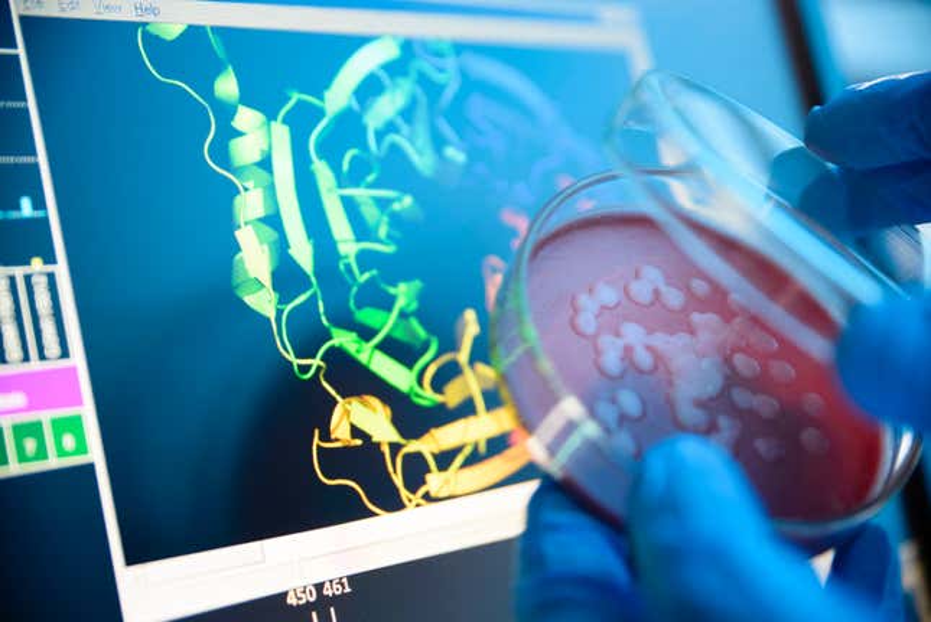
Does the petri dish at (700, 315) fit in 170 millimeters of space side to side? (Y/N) Y
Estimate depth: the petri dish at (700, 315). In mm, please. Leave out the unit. 218
